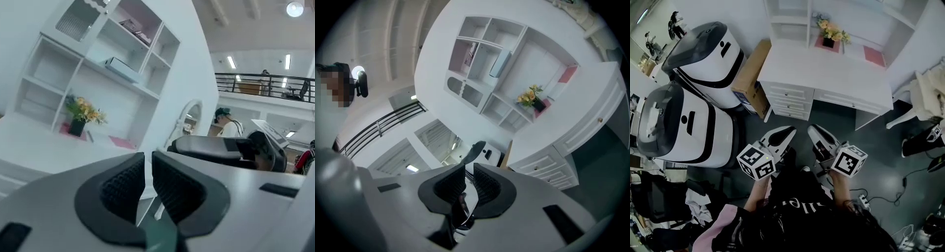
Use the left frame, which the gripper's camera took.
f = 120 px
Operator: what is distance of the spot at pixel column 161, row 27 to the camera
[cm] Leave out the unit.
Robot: 83.7
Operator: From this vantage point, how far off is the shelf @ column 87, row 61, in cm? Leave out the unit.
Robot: 66.1
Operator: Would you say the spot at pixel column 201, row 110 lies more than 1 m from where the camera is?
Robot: yes
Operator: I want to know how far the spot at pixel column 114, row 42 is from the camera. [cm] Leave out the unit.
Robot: 85.1
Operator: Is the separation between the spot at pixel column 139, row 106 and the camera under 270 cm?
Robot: yes
